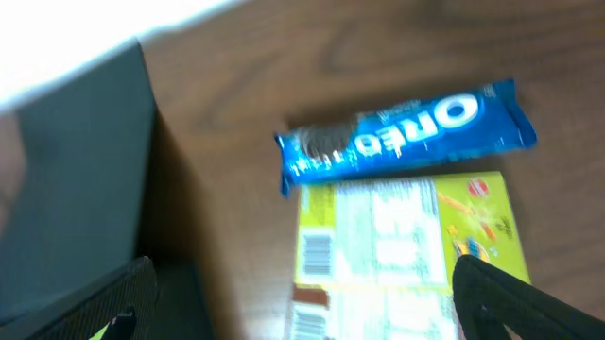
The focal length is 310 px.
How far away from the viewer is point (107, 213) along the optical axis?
0.268 meters

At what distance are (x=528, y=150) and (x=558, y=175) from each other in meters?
0.026

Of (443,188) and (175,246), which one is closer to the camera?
(443,188)

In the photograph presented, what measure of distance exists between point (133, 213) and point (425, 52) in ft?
0.913

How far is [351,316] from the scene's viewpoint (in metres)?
0.223

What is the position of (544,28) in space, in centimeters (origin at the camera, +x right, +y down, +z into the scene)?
(18.5, -10.5, 22.9)

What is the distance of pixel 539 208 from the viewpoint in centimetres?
22.7

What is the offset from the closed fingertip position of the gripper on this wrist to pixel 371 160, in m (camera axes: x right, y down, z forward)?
(0.053, -0.041, 0.129)

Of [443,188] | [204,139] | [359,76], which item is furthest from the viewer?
[204,139]

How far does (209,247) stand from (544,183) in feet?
0.950

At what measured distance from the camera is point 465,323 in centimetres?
8.9

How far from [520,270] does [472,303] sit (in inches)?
5.58

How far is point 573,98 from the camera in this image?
223 millimetres

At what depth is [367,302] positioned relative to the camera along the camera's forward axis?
22.2 cm

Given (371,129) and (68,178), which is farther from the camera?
(68,178)

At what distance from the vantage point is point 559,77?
22.5 cm

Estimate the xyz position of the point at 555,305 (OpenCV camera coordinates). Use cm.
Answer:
(5.3, 2.8, 6.3)

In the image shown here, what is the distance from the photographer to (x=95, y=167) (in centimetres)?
30.5

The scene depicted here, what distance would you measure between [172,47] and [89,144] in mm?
137

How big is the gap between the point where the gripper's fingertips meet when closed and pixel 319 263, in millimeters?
133

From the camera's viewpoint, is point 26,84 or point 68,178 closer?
point 68,178

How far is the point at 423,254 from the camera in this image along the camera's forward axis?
0.686 feet

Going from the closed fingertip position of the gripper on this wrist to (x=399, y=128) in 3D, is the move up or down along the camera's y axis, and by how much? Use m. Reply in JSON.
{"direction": "up", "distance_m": 0.063}

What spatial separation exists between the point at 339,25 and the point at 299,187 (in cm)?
14.9

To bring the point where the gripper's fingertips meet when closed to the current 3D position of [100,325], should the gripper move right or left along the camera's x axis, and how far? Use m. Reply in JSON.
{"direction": "left", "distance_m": 0.046}

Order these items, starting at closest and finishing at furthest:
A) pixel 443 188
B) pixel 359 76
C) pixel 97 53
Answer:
pixel 443 188, pixel 359 76, pixel 97 53

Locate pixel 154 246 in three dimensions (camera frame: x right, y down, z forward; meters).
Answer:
(-0.152, 0.081, 0.320)
